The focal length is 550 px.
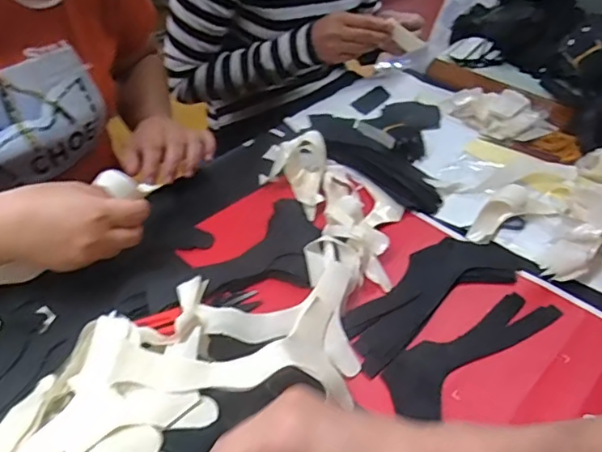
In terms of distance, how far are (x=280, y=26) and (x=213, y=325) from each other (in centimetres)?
59.9

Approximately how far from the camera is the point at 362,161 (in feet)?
2.096

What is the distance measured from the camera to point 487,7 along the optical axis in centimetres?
89.9

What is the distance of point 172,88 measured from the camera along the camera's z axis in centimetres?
89.1

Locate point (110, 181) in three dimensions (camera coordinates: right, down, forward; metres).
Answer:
(-0.163, -0.039, 0.470)

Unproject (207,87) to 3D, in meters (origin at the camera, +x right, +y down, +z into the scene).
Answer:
(-0.150, -0.221, 0.877)

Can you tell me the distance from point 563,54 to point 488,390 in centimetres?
52.0

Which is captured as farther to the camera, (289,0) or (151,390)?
(289,0)

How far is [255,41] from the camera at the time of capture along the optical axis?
86.9cm

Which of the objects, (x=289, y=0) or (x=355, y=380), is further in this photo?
(x=289, y=0)

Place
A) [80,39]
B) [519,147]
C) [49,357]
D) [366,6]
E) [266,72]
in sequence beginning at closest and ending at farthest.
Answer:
[49,357] < [80,39] < [519,147] < [266,72] < [366,6]

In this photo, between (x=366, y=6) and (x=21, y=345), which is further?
(x=366, y=6)

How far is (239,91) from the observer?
2.914 ft

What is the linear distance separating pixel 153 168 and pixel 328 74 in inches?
19.70

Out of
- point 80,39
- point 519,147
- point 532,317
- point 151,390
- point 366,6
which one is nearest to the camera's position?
point 151,390

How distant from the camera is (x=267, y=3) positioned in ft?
2.727

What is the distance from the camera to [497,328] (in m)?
0.483

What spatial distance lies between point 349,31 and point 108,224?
461 mm

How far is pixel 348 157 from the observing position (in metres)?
0.649

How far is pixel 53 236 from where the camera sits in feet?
1.405

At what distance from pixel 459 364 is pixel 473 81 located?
1.679 feet

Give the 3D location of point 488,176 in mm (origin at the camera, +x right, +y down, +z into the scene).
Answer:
(219, -58, 640)

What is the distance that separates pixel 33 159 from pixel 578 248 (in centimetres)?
53.3
